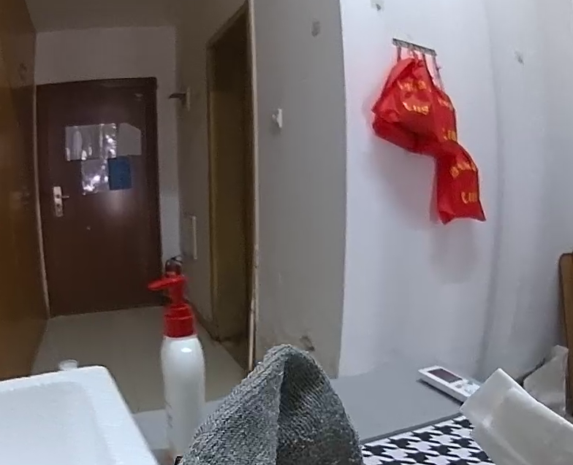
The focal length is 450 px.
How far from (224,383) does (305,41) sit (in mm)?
1734

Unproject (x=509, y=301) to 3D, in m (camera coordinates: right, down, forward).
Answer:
(1.032, 0.257, 1.886)

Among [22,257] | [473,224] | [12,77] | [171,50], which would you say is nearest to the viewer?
[473,224]

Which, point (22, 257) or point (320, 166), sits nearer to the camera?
point (320, 166)

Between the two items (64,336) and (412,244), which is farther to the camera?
(64,336)

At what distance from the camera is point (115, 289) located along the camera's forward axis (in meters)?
3.683

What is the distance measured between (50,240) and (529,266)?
11.350ft

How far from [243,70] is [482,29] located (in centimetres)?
145.1

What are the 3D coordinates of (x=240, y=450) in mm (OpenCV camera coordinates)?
(-8, 42, 79)

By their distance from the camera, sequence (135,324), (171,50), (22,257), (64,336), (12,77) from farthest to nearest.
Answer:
(171,50)
(135,324)
(64,336)
(22,257)
(12,77)

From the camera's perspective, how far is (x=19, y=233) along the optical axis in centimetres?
247.4

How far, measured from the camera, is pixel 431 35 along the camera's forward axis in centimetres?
158.1

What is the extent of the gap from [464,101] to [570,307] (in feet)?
3.952

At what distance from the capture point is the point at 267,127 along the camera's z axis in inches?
80.56

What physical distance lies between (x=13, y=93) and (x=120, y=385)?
1.941 m

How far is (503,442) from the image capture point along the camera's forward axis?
176mm

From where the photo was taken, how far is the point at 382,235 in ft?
5.083

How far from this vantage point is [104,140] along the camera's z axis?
3.561 metres

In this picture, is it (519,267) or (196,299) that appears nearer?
(519,267)

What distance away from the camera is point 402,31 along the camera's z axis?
152.7 centimetres

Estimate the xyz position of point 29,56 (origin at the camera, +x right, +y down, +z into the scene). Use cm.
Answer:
(-190.2, -153.7, 297.4)

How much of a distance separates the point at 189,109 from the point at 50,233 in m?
1.546

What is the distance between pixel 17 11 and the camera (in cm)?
230.6
